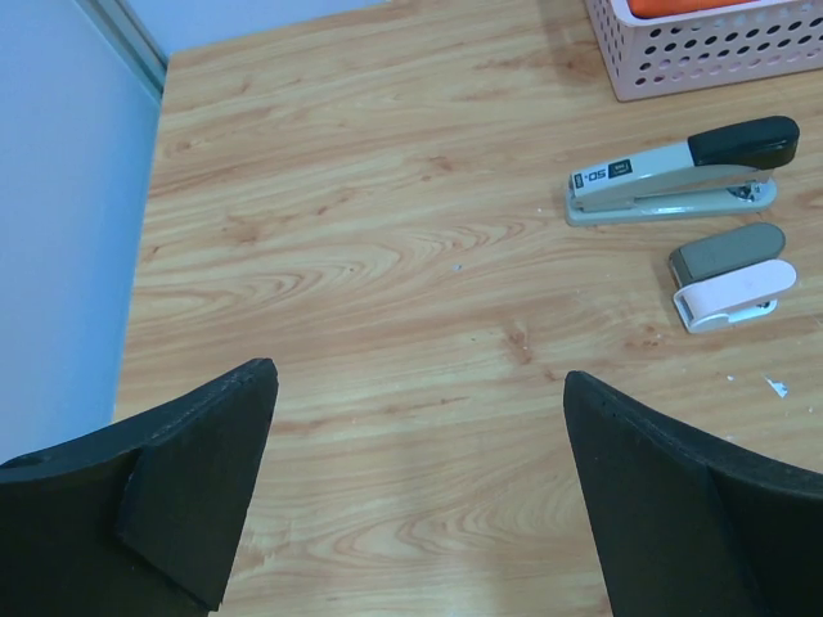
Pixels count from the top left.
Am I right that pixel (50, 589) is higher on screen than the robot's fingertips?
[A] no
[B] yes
[A] no
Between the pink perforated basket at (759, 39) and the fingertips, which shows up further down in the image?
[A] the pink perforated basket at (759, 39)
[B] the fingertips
[B] the fingertips
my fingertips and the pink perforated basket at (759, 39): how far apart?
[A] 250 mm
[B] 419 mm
[B] 419 mm
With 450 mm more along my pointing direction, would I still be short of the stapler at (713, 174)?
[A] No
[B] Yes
[A] No
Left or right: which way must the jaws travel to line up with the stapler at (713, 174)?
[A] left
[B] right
[B] right
